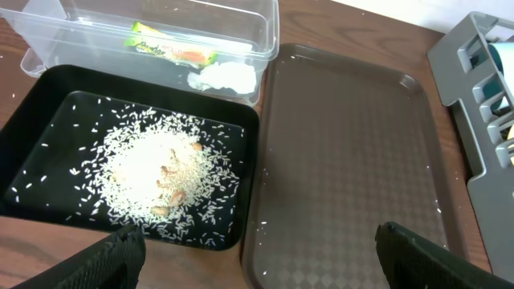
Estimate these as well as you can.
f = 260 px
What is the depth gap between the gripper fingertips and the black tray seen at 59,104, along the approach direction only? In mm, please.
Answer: 256mm
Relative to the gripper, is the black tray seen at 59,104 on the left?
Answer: yes
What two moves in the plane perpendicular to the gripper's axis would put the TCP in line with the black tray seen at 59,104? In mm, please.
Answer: 261mm to the left, 29mm down
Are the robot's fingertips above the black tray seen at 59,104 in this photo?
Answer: no
